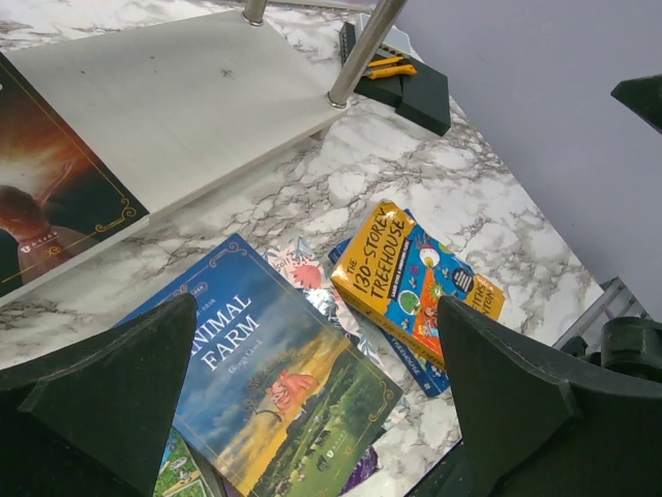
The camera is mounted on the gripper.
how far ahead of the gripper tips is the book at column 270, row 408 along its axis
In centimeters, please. About 2.8cm.
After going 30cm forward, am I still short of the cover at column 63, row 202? No.
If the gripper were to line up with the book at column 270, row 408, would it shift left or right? Left.
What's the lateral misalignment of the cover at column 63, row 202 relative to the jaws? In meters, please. Left: 0.195m.
